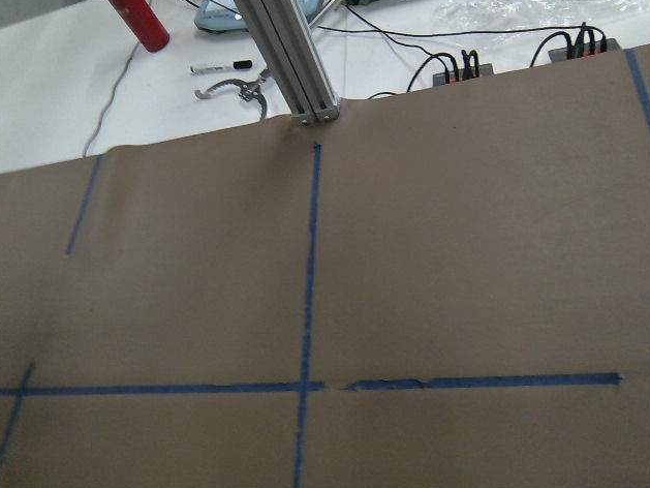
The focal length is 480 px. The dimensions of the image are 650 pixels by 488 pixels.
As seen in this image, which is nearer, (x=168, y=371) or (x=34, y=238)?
(x=168, y=371)

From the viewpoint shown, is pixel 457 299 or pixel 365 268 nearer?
pixel 457 299

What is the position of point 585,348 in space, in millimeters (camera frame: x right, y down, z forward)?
(247, 99, 453)

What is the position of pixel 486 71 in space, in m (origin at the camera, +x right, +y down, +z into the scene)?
(0.248, -0.265, 0.735)

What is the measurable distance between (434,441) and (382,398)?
0.210 ft

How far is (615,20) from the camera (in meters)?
0.734

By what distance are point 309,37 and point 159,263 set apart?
358mm

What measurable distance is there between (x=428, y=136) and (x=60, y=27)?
1.191 metres

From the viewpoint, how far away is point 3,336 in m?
0.693

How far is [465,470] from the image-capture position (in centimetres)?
43.8

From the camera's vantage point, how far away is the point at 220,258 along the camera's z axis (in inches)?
25.04

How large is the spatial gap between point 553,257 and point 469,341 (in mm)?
126

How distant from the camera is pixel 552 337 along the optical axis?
466 millimetres

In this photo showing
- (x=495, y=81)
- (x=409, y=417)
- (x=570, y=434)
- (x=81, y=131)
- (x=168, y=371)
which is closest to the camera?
(x=570, y=434)

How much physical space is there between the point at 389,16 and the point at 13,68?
1031mm

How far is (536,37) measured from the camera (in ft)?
2.469

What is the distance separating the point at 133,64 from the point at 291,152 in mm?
642

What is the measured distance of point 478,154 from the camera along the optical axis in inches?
23.04

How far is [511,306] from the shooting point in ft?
1.614

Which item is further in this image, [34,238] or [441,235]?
[34,238]

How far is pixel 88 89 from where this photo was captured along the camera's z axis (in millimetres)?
1116

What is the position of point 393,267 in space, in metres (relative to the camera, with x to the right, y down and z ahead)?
(0.079, 0.027, 0.553)

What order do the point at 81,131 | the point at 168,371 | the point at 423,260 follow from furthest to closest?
the point at 81,131 → the point at 168,371 → the point at 423,260
